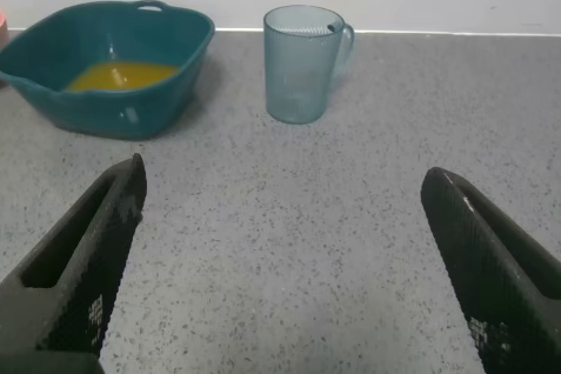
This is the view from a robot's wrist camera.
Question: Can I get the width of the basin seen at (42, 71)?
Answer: 21 cm

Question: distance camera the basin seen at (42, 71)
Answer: 45 cm

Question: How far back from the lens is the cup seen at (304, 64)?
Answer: 39 cm

